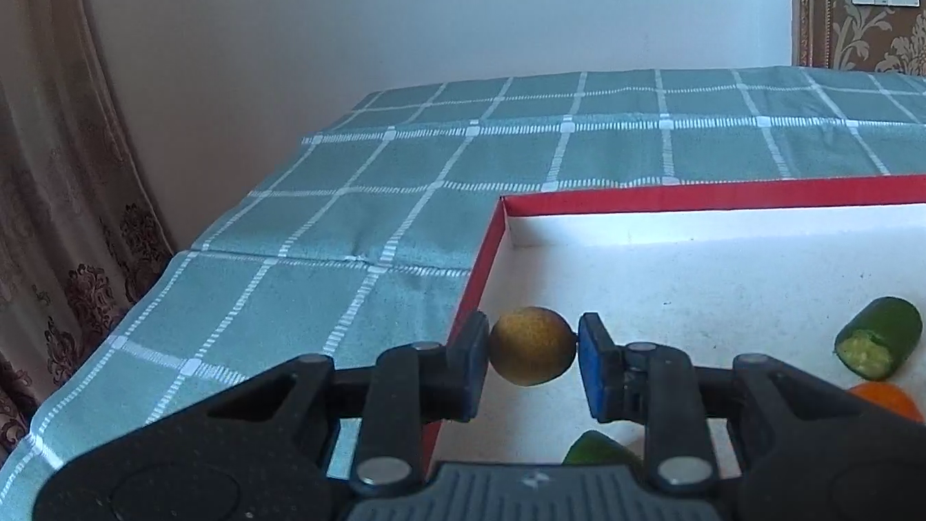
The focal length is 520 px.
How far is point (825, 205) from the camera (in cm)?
27.2
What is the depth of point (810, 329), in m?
0.216
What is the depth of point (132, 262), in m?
0.789
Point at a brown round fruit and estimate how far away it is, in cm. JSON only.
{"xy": [533, 345], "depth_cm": 13.1}
